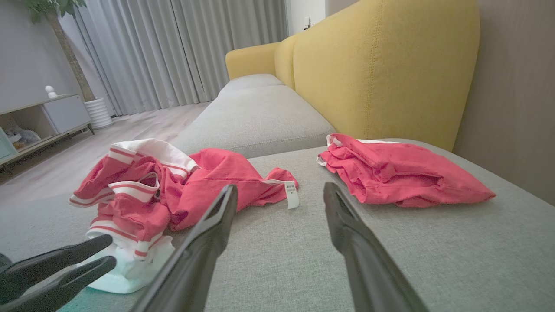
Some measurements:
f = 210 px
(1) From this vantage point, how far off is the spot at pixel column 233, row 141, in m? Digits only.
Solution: 0.647
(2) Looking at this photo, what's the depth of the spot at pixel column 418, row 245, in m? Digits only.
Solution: 0.211
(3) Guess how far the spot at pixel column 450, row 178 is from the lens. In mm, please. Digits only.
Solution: 236
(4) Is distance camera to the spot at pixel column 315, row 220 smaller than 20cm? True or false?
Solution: false
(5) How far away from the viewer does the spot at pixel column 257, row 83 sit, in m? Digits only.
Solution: 1.808
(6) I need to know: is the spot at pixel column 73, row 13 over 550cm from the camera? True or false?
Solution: false
